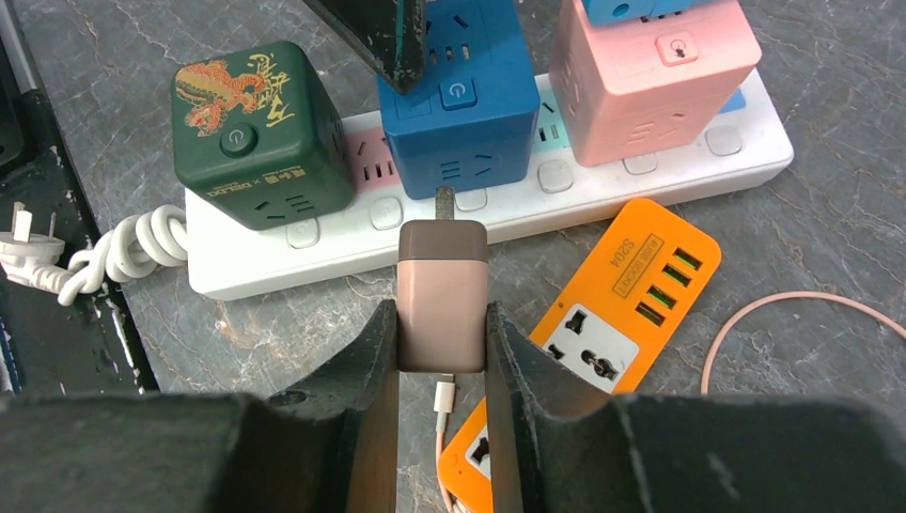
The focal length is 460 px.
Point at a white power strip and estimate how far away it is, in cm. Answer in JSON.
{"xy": [247, 262], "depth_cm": 22.5}
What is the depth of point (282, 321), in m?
0.247
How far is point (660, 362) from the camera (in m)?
0.226
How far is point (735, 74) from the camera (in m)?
0.170
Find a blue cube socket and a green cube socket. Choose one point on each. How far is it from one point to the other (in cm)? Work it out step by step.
Blue cube socket: at (461, 123), depth: about 16.7 cm
Green cube socket: at (259, 146), depth: about 17.2 cm
Offset in the image plane: about 7.6 cm
Depth offset = 17.2 - 16.7 = 0.5 cm
Total distance = sqrt(offset in the image plane^2 + depth offset^2) = sqrt(7.6^2 + 0.5^2) = 7.6 cm
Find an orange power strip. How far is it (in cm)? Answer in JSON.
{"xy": [605, 328], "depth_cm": 20.2}
